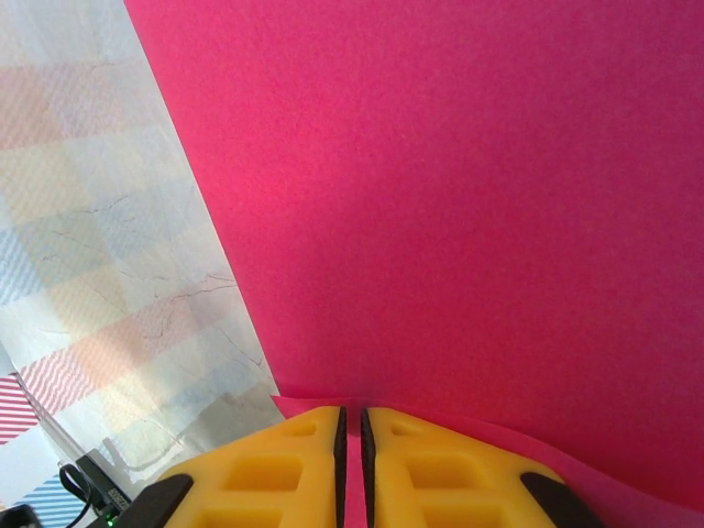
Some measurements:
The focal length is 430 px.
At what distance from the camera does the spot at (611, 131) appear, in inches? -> about 1.7 inches
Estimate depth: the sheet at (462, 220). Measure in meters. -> about 0.058 meters
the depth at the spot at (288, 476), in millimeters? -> about 70 millimeters
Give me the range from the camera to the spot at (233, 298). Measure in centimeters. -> about 11.0 centimeters
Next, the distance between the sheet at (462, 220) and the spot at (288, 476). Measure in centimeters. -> about 4.9 centimeters
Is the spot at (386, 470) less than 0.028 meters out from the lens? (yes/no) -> no
